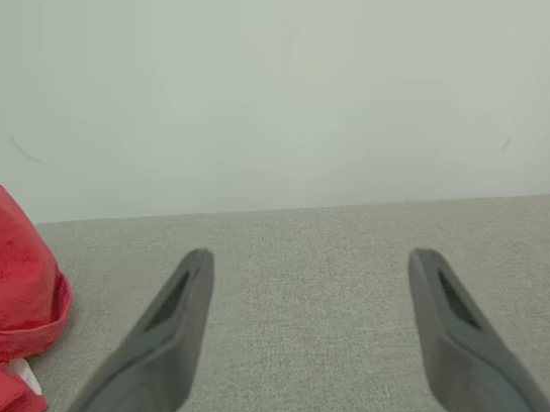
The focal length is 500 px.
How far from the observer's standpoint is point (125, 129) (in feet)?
1.85

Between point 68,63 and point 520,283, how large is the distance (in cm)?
48.3

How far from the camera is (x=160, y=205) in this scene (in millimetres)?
601

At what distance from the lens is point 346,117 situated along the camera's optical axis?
1.848 feet

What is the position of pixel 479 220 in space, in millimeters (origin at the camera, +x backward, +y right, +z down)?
(-390, 166, 12)

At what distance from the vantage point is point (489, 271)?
31.1cm

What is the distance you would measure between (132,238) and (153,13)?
255mm

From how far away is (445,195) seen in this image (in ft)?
1.98

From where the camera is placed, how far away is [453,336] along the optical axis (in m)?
0.08

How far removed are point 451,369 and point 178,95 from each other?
51.4 cm

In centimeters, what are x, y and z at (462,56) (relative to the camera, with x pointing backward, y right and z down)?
(-53.7, 20.8, -16.6)

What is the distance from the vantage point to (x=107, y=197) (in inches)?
23.44

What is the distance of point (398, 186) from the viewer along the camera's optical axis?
0.60 metres

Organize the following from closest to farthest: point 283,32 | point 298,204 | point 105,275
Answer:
point 105,275 → point 283,32 → point 298,204

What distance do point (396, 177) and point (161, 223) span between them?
30.2 centimetres

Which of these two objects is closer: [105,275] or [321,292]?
[321,292]

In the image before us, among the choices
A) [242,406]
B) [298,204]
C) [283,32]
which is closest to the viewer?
[242,406]

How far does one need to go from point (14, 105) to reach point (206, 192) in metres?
0.23

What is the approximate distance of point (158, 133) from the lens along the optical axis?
56.7cm

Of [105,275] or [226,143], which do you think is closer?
[105,275]

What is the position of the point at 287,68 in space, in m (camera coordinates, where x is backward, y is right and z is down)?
(-0.542, 0.014, -0.150)

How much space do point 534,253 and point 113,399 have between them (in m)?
0.33

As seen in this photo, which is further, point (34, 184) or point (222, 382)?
point (34, 184)
